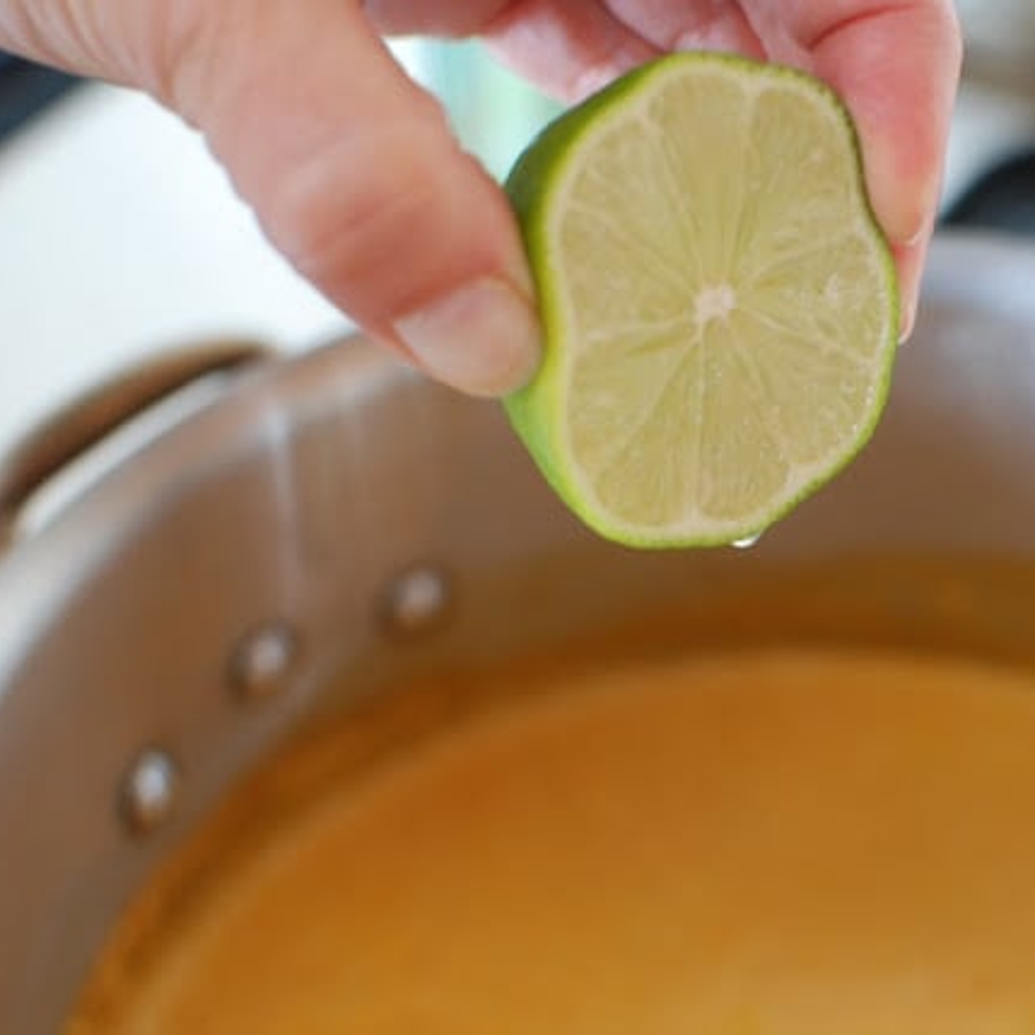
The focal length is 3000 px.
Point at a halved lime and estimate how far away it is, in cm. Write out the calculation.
Pixel: (700, 300)
Edge pixels: (686, 541), (715, 54)
Size in pixels = √((715 - 686)² + (541 - 54)²) = 488 px
Physical size ≈ 5.0 cm
Distance from the camera = focal length · physical size / size in pixels = 3000 · 5.0 / 488 = 30.7 cm
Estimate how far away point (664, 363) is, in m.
0.309
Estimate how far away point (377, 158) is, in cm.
27.9
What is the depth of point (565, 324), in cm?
29.9
